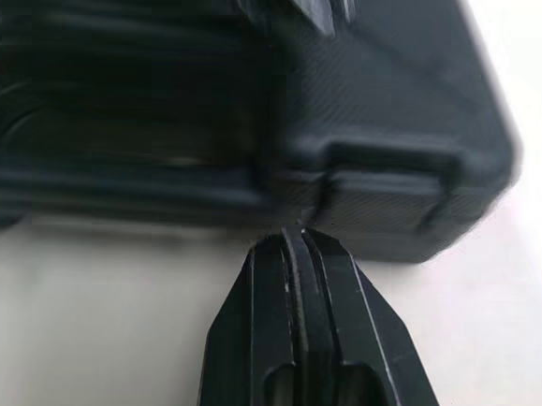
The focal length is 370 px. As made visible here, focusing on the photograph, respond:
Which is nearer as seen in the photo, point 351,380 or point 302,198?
point 351,380

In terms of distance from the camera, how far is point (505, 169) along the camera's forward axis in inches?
3.44

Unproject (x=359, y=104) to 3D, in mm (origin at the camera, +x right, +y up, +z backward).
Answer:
(21, 23, -87)

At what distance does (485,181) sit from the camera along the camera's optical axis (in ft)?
0.285

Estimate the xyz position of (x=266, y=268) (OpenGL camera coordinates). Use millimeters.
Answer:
(-1, -13, -70)

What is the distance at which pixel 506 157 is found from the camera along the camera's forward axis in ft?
0.288

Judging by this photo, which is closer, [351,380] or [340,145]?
[351,380]

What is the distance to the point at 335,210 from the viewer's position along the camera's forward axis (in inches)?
3.50

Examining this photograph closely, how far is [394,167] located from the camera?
8.7 centimetres

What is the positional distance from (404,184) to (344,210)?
16mm

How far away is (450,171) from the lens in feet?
0.285

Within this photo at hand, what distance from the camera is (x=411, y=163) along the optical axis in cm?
8.6

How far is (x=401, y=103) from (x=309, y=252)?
0.045 meters

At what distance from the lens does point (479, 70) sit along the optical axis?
10.1cm

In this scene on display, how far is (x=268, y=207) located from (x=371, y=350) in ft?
0.151

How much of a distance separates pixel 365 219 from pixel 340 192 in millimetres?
16

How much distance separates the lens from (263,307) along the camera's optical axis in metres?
0.062

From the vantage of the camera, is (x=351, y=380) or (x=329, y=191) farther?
(x=329, y=191)

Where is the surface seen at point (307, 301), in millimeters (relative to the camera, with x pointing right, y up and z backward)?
(6, -17, -63)

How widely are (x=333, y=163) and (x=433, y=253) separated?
2.28 inches
